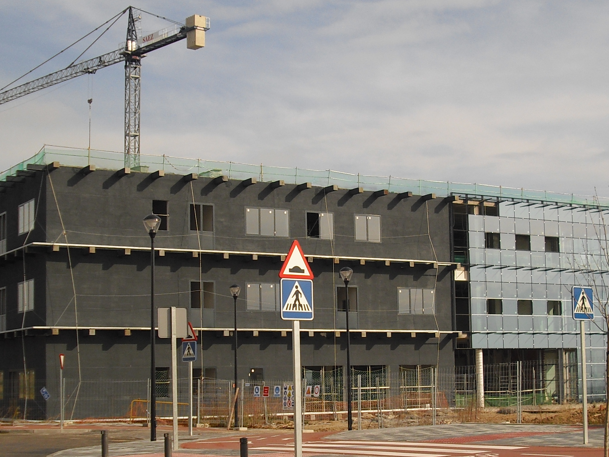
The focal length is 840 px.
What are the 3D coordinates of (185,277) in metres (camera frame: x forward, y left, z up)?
(46.69, 6.56, -2.71)

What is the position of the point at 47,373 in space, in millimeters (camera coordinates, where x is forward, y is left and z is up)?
(42380, 12849, -7293)

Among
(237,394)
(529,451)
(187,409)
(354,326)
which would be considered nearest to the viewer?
(529,451)

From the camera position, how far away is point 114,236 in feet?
147

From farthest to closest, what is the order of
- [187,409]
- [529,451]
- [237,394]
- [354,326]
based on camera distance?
[354,326] > [187,409] > [237,394] > [529,451]

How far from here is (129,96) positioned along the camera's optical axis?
260 feet

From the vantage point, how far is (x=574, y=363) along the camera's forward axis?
57552mm

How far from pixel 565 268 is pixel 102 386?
31.8 m

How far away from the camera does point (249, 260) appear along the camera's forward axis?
48.2m

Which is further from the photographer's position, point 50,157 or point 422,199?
point 422,199

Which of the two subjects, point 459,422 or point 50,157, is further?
point 50,157

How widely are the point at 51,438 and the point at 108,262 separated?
16007 mm

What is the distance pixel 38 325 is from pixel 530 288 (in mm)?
31711

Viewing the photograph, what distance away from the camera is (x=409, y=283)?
5308cm

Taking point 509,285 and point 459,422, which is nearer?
point 459,422

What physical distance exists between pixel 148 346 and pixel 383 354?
14.6 meters

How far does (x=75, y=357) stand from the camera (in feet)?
141

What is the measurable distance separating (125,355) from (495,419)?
19.7m

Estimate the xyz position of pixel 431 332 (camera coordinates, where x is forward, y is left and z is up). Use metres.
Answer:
(52.06, -7.93, -6.49)

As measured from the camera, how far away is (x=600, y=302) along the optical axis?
616 inches

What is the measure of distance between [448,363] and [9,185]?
28.2 meters

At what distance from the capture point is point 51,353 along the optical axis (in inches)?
1683

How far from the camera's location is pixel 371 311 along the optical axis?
51217 mm
